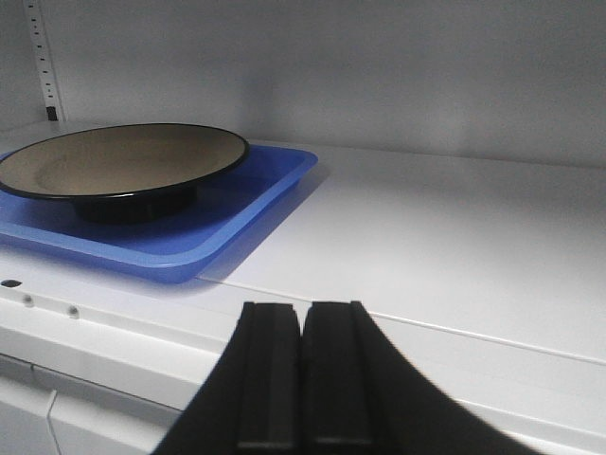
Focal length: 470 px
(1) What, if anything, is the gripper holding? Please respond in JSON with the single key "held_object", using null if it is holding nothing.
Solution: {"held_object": null}
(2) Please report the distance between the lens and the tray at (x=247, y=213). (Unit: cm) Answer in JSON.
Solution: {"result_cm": 36.6}
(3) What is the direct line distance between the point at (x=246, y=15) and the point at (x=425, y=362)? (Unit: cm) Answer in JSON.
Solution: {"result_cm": 52.6}
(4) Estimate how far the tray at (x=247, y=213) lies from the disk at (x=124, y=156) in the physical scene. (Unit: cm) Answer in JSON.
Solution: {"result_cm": 20.6}
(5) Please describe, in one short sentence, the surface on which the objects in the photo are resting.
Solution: The objects rest on a smooth, white, flat surface.
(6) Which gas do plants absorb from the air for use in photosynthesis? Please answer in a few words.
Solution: Carbon dioxide
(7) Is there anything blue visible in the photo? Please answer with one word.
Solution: Yes
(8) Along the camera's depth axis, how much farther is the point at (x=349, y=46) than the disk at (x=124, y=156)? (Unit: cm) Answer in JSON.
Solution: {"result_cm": 9.5}
